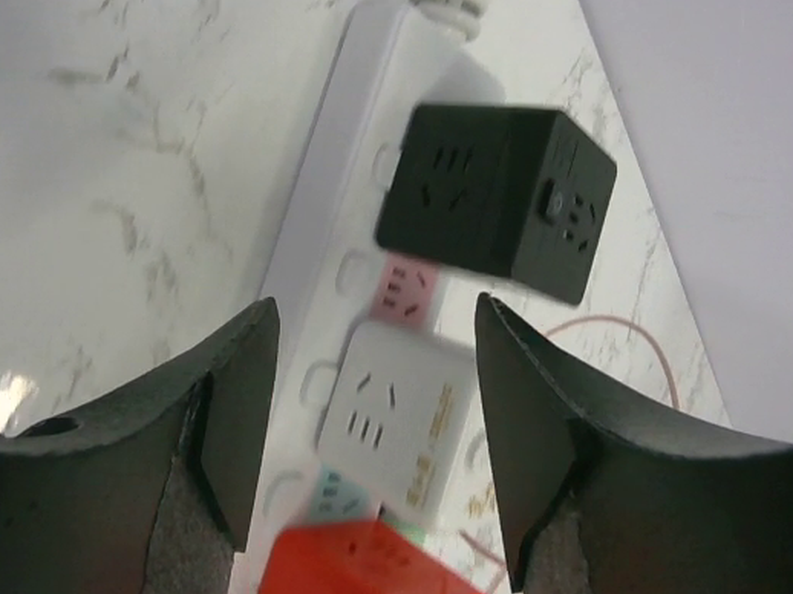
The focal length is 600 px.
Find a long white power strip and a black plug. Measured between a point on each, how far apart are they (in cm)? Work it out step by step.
Long white power strip: at (397, 63), depth ≈ 21.6 cm
Black plug: at (499, 193), depth ≈ 19.5 cm
Offset across the image ≈ 5.8 cm
Depth offset = 21.6 - 19.5 = 2.1 cm
Total distance = sqrt(offset across the image^2 + depth offset^2) = sqrt(5.8^2 + 2.1^2) = 6.2 cm
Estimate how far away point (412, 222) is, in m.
0.21
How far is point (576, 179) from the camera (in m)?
0.21
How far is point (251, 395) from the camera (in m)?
0.12
